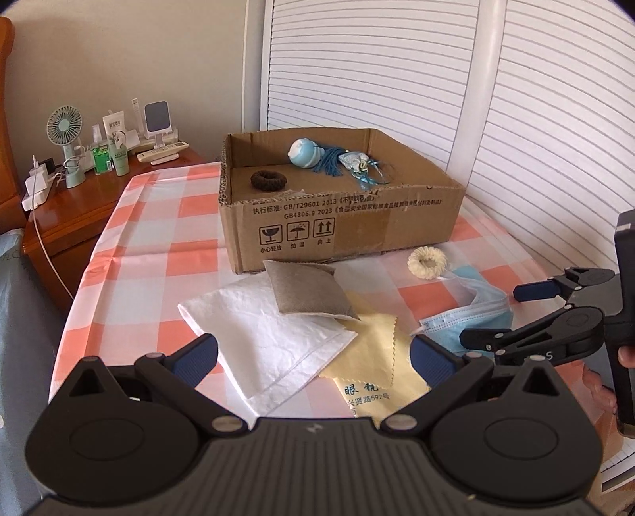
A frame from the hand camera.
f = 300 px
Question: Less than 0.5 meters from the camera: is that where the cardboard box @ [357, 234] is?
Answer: yes

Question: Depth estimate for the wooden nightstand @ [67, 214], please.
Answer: 0.436 meters

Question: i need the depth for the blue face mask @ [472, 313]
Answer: 0.215 meters

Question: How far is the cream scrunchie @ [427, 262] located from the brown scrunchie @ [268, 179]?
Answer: 0.216 meters

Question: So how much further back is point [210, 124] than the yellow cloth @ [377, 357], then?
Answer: 0.689 meters

